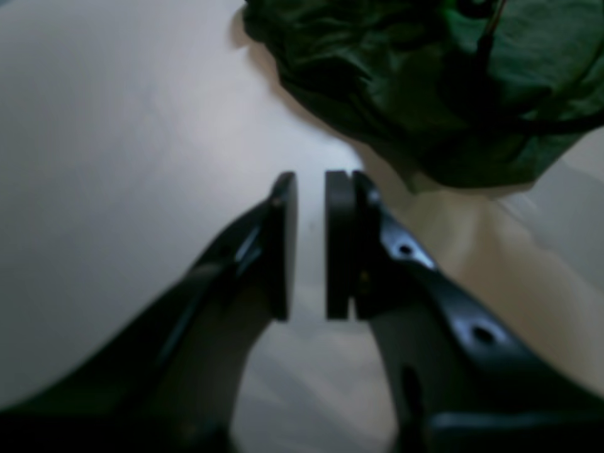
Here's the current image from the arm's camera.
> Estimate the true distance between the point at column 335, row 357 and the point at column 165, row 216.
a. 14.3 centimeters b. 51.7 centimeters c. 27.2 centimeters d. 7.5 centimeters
a. 14.3 centimeters
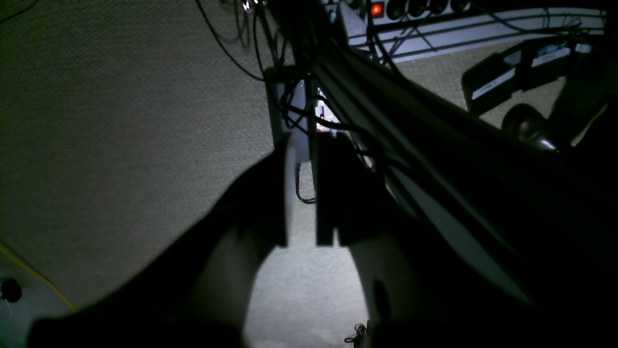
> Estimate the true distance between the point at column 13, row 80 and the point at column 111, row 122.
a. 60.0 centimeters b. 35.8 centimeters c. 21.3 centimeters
c. 21.3 centimeters
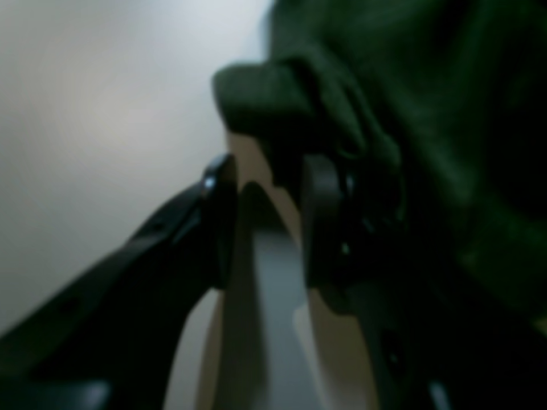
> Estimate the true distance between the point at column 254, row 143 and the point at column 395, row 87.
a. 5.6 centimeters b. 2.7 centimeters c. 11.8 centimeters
a. 5.6 centimeters
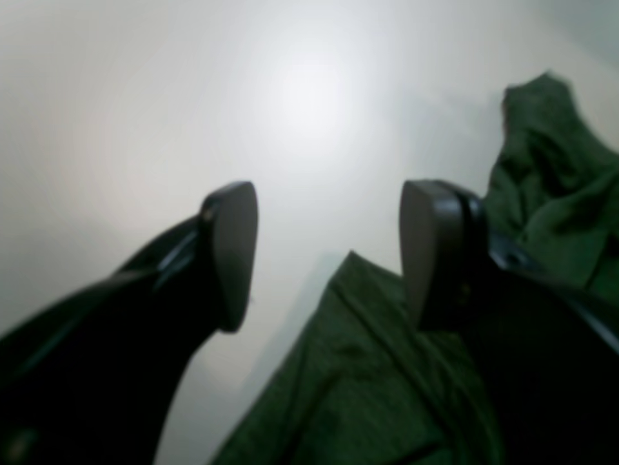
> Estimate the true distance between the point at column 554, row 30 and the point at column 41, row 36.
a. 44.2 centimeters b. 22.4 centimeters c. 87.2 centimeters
a. 44.2 centimeters
